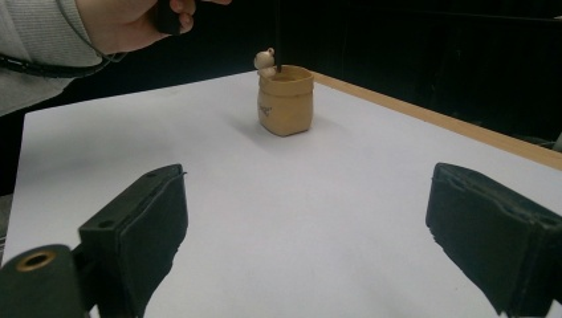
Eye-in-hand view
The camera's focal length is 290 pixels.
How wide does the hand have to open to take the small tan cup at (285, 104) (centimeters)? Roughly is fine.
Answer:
7
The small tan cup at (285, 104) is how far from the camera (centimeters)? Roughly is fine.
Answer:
37
